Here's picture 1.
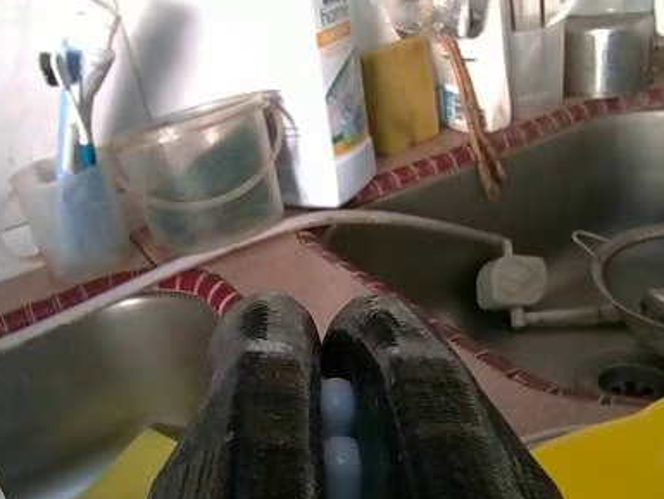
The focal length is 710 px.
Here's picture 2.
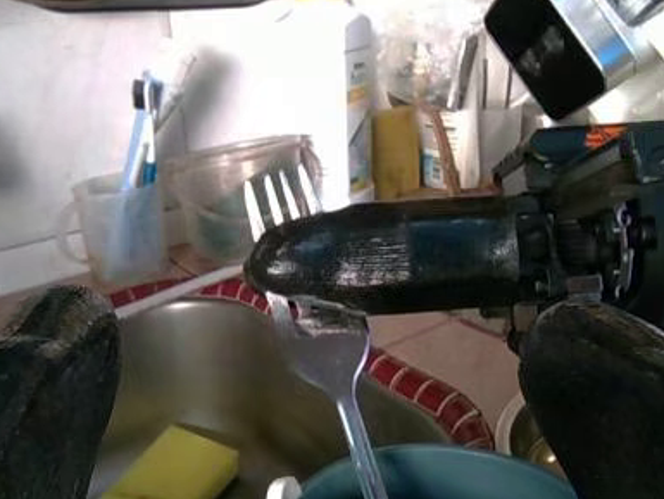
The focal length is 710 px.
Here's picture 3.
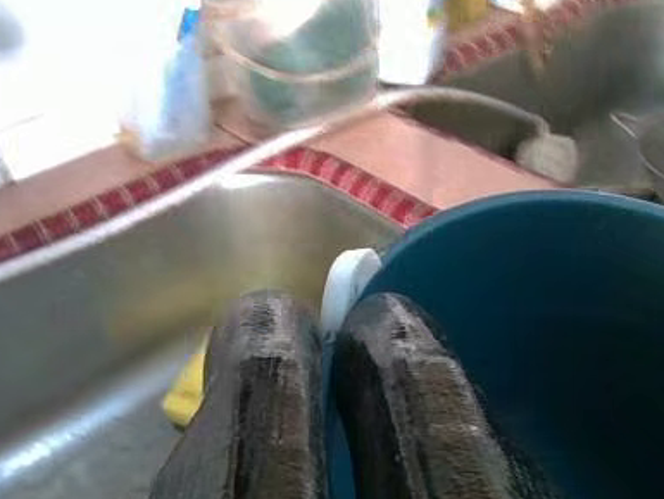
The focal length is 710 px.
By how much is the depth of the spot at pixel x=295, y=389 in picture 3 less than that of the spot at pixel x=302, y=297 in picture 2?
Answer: 12.3 cm
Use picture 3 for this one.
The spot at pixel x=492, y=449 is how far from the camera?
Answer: 5.8 cm
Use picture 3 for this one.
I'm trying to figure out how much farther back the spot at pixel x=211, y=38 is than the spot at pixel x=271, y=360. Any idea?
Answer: 38.2 cm
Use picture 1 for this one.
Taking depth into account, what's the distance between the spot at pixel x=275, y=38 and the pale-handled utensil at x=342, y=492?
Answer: 45.9 cm
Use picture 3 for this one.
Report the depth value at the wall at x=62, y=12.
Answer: 44.3 cm
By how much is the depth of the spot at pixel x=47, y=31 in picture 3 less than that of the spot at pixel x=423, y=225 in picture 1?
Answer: 13.8 cm
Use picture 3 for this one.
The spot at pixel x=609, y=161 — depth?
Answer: 66.9 cm
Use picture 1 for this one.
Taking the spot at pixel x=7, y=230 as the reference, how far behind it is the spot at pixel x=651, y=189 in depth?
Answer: 17.0 cm
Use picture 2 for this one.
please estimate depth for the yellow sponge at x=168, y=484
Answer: 51.2 cm
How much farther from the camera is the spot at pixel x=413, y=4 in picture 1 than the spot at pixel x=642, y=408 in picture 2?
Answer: 51.1 cm
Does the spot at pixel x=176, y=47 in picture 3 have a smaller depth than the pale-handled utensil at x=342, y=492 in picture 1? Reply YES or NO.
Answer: NO
